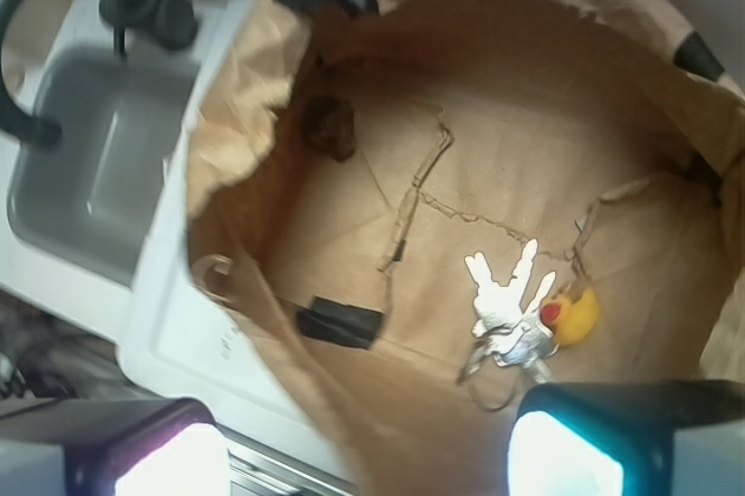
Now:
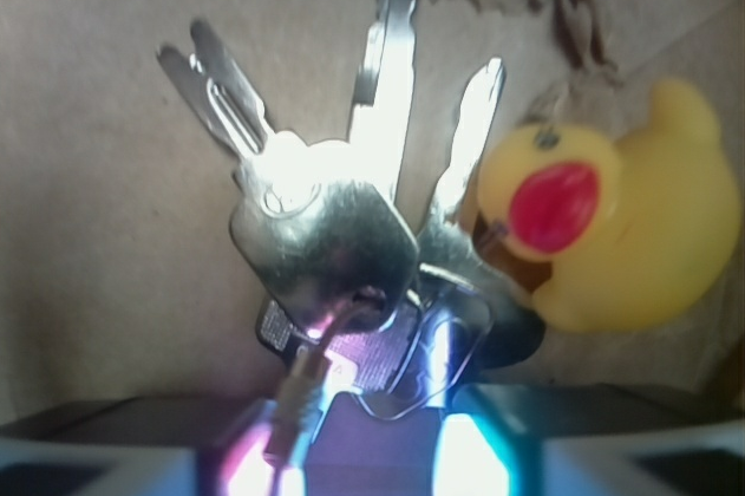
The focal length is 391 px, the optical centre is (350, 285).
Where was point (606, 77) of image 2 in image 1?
[588, 280]
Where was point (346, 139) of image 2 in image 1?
[508, 286]
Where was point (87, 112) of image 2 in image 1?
[448, 268]
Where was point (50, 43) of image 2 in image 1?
[443, 250]
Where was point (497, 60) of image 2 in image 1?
[554, 272]
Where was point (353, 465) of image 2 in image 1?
[490, 378]
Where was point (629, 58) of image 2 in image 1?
[598, 275]
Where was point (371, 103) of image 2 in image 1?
[516, 278]
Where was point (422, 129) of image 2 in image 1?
[529, 286]
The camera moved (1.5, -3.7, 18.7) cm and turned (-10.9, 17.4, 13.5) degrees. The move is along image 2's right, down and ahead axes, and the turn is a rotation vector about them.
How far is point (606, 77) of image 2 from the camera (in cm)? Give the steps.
Same point in image 1: (588, 280)
Lens distortion: too large to triangulate
Estimated depth ~ 6.3 cm
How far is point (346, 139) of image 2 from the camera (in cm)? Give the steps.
Same point in image 1: (508, 286)
Lens distortion: small
With the camera's turn undone = (508, 286) rotated by (10.9, -17.4, -13.5) degrees = (372, 191)
Parallax in y = 191 - 139 = 52 px
Pixels from centre = 191 - 285 = -94 px
Depth = (focal length * move down - pixels from centre * move ahead) / parallax = (391 * (-3.7) - (-94) * 18.7) / 52 = (-1446.7 - (-1757.8)) / 52 = 311.1 / 52 = 6.0 cm
